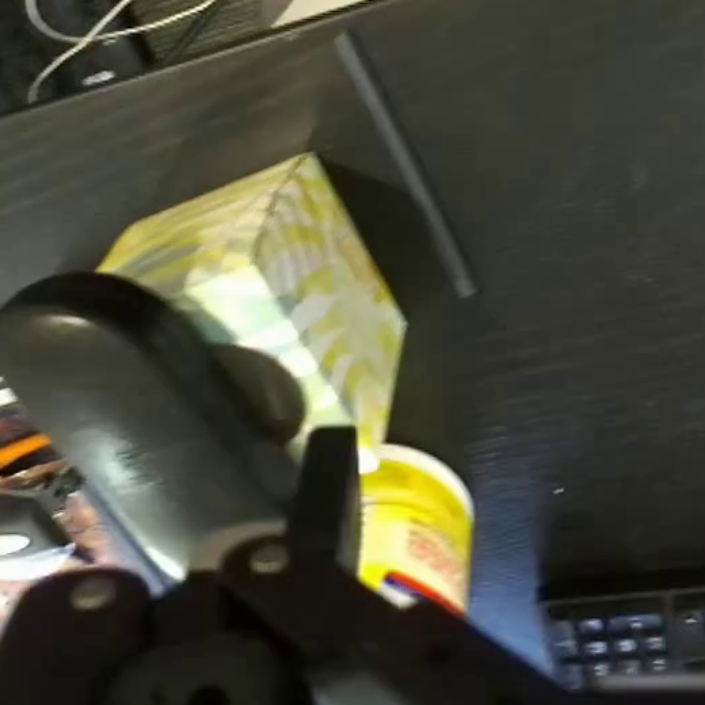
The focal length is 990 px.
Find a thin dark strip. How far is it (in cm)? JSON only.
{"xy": [404, 168], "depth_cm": 50.6}
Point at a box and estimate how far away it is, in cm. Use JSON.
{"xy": [332, 282], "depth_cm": 47.3}
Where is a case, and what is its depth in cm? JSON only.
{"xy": [129, 404], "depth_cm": 39.4}
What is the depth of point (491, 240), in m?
0.528
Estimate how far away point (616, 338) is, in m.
0.554
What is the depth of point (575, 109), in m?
0.486
